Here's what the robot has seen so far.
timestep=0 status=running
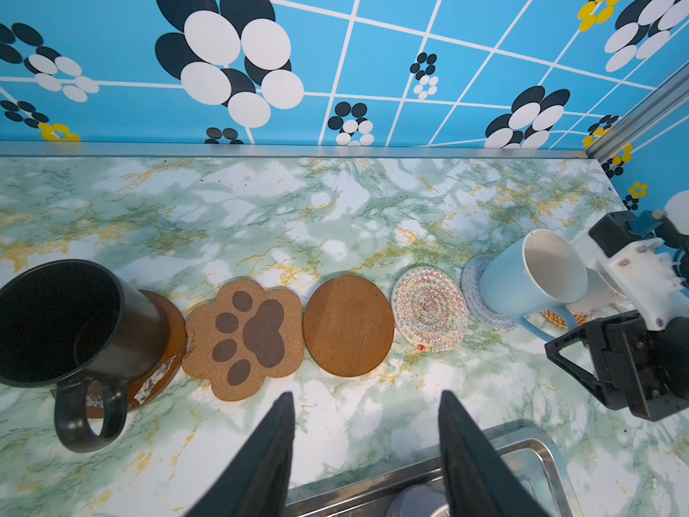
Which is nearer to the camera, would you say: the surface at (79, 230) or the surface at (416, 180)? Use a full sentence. For the surface at (79, 230) versus the surface at (416, 180), closer to the camera is the surface at (79, 230).
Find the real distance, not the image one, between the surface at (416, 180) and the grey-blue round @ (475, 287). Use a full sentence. From the surface at (416, 180) to the grey-blue round @ (475, 287) it is 182 millimetres.
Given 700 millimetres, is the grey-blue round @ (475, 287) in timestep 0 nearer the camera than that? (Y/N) Y
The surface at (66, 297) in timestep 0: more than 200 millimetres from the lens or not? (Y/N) Y
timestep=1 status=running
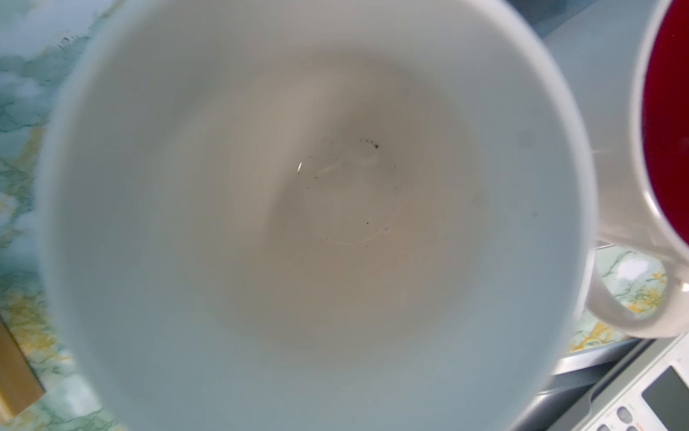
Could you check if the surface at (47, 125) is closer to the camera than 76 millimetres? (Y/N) N
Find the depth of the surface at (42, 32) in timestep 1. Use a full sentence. The surface at (42, 32) in timestep 1 appears at a camera distance of 143 millimetres.
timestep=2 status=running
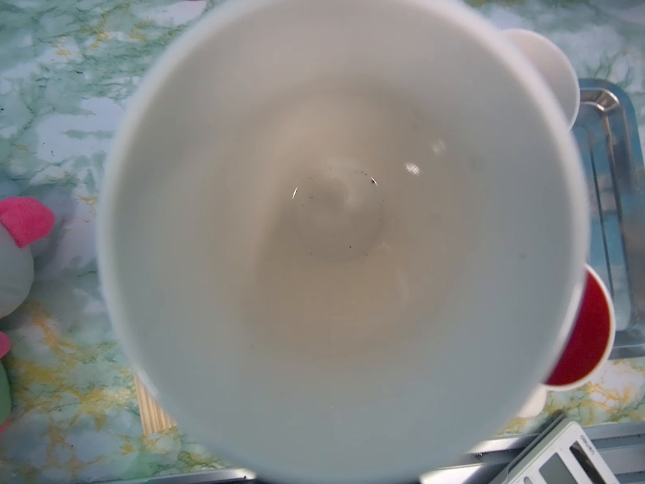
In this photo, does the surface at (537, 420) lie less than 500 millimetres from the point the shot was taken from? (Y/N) Y
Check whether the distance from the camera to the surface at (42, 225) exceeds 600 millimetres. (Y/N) N
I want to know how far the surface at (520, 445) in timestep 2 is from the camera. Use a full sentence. Looking through the camera, the surface at (520, 445) in timestep 2 is about 255 millimetres away.
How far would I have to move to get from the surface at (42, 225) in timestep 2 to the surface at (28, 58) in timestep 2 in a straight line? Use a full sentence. A straight line from the surface at (42, 225) in timestep 2 to the surface at (28, 58) in timestep 2 would be 163 millimetres long.
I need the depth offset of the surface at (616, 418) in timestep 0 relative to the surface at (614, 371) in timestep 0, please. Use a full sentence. The surface at (616, 418) in timestep 0 is more remote from the camera than the surface at (614, 371) in timestep 0 by 149 millimetres.
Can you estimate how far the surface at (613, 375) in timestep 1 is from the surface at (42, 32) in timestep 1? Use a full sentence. Taking depth into account, the surface at (42, 32) in timestep 1 and the surface at (613, 375) in timestep 1 are 332 millimetres apart.
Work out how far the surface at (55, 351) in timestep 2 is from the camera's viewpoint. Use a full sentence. The distance between the lens and the surface at (55, 351) in timestep 2 is 257 millimetres.
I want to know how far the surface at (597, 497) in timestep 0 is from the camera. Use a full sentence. The z-distance from the camera to the surface at (597, 497) in timestep 0 is 331 millimetres.
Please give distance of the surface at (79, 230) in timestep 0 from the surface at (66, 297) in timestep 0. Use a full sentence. Taking depth into account, the surface at (79, 230) in timestep 0 and the surface at (66, 297) in timestep 0 are 128 millimetres apart.
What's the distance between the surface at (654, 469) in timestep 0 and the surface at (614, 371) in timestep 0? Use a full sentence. distance from the surface at (654, 469) in timestep 0 to the surface at (614, 371) in timestep 0 is roughly 275 millimetres
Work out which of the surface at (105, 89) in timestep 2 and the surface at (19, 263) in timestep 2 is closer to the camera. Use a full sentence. Looking at the surface at (105, 89) in timestep 2 and the surface at (19, 263) in timestep 2, what sits nearer the lens is the surface at (19, 263) in timestep 2.
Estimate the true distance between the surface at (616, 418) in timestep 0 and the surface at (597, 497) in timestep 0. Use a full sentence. Measured in 3D, the distance from the surface at (616, 418) in timestep 0 to the surface at (597, 497) in timestep 0 is 98 millimetres.
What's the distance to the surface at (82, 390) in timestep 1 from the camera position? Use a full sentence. The z-distance from the camera to the surface at (82, 390) in timestep 1 is 165 millimetres.
